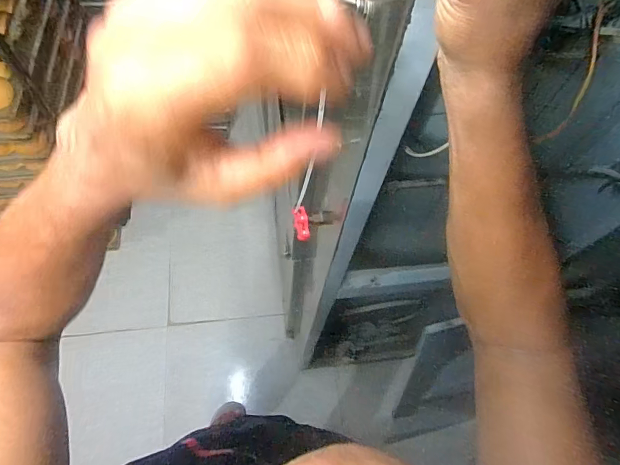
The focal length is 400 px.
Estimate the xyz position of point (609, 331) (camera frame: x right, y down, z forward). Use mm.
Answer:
(409, 136, 558)

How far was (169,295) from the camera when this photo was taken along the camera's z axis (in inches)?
59.08

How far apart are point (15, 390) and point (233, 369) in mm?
1322

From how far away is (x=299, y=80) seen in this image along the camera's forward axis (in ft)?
0.397

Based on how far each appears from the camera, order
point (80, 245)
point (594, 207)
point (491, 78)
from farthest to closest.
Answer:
point (594, 207), point (80, 245), point (491, 78)

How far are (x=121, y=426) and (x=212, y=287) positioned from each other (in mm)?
557

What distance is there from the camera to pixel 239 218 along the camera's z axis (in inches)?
63.39

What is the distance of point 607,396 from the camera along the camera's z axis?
0.580m

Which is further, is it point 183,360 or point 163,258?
point 163,258

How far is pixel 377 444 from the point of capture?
1.286m

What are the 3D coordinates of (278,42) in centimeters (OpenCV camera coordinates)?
(-1.0, -5.6, 11.6)

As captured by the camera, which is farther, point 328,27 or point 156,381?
point 156,381

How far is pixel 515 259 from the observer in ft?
0.910

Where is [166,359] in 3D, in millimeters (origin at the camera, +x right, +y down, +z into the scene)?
(-503, 444, 1384)

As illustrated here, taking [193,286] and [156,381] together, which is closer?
[156,381]

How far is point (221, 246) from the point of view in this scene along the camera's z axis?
5.282 ft

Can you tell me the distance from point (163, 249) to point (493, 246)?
4.933 ft

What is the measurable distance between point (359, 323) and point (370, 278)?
2.305ft

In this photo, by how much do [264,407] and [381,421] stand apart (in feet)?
1.316

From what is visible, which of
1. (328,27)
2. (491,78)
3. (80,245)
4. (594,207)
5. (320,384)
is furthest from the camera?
(320,384)

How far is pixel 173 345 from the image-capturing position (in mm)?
1414

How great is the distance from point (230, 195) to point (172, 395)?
4.534 feet

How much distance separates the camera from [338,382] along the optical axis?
4.322ft
